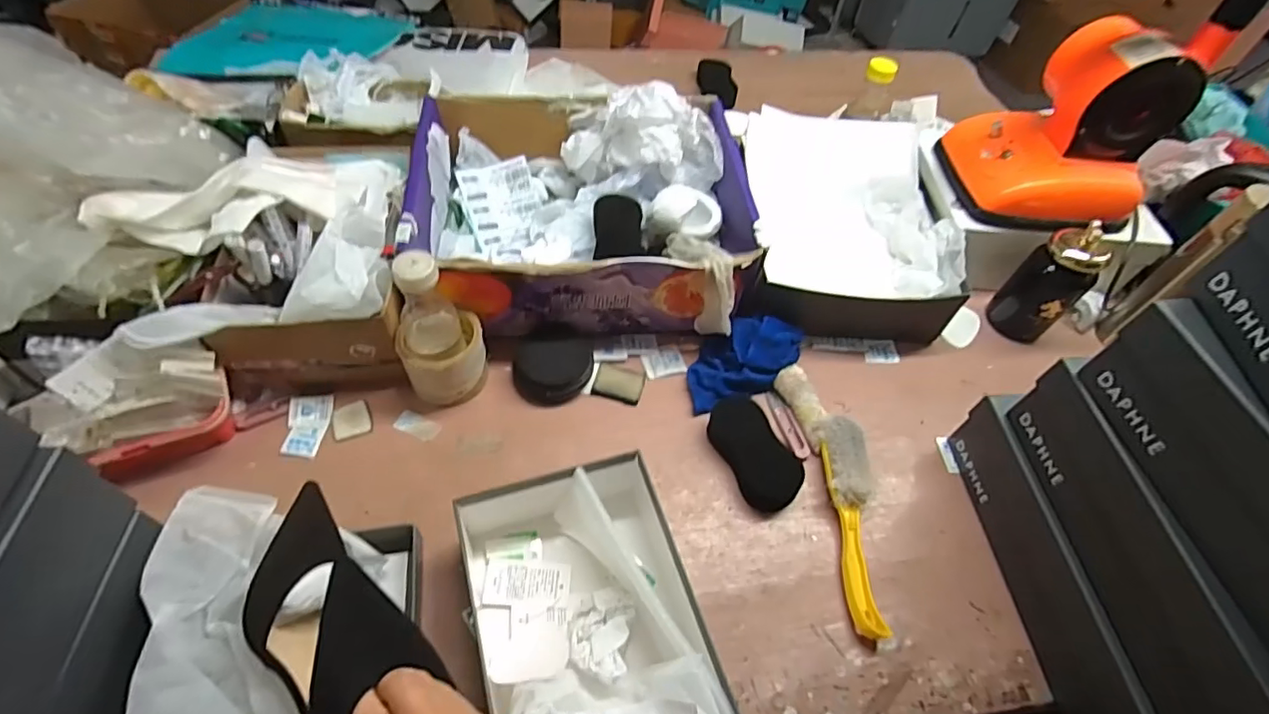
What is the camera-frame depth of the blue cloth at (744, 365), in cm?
72.0
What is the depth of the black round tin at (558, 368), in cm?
69.4
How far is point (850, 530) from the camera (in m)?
0.59
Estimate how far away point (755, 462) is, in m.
0.64
